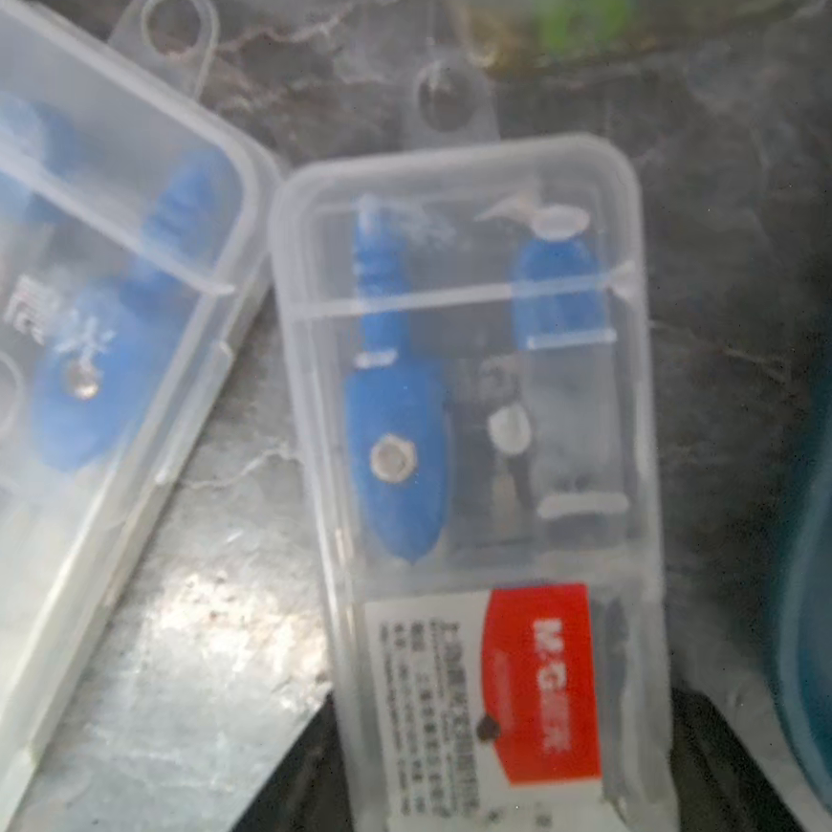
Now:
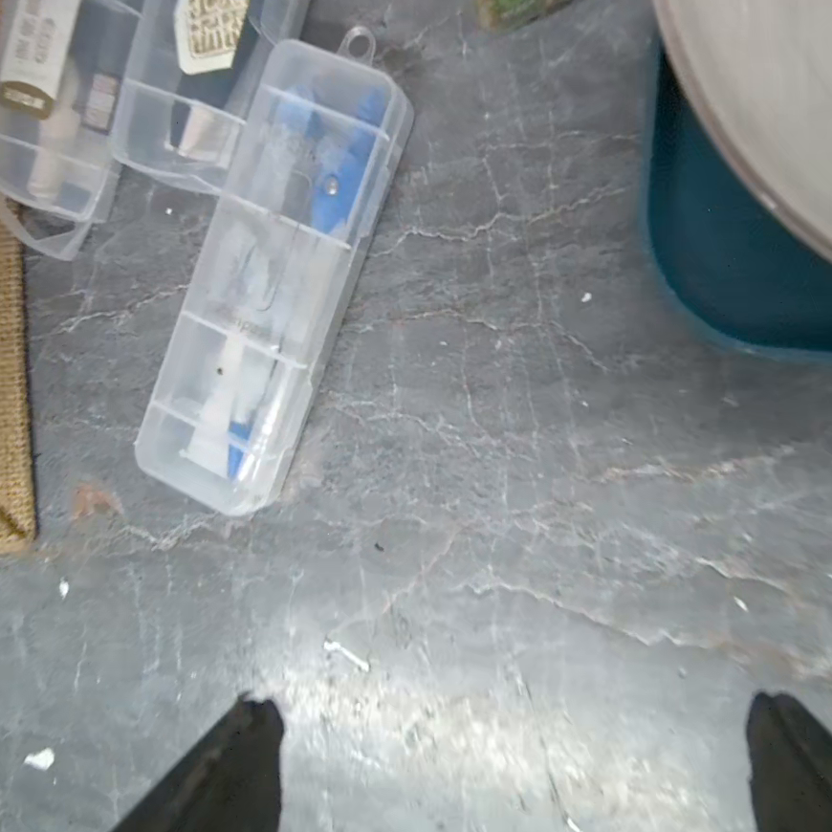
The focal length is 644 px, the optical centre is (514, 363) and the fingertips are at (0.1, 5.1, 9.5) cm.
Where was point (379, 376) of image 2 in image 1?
[189, 713]
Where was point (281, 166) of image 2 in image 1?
out of view
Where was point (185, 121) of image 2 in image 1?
out of view
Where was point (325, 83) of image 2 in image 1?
[77, 104]
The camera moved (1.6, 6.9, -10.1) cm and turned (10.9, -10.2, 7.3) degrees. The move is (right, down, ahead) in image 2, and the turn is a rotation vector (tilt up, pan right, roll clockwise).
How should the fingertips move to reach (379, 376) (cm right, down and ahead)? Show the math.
In image 1: (189, 713)
Lens distortion: small
Without the rotation = (189, 713) rotated by (-10.9, 10.2, -7.3) degrees = (346, 895)
Parallax in y = 895 - 376 = 519 px
Pixels from centre = 895 - 363 = 532 px
Depth = (focal length × move down - pixels from centre × move ahead) / parallax = (644 × 6.9 - 532 × (-10.1)) / 519 = (4443.6 - (-5373.2)) / 519 = 9816.8 / 519 = 18.9 cm
Right of the camera = (x - centre x) × depth / focal length = (379 - 514) × 18.9 / 644 = -4.0 cm
Down from the camera = (y - centre y) × depth / focal length = (376 - 363) × 18.9 / 644 = 0.4 cm
From the fingertips = (right, down, depth) - fingertips = (-4.0, 0.4, 18.9) - (0.1, 5.1, 9.5) = (-4.1, -4.7, 9.4) cm
If I closed now, would that point be between the fingertips? no
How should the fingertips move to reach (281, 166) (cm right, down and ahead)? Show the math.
In image 1: out of view, so can't triangulate
Depth by eye ≈ 18.3 cm
Right of the camera ≈ -6.6 cm
Down from the camera ≈ -5.2 cm
From the fingertips = (right, down, depth) - fingertips = (-6.6, -5.2, 18.3) - (0.1, 5.1, 9.5) = (-6.7, -10.3, 8.8) cm
If I closed now, would that point be between the fingertips? no
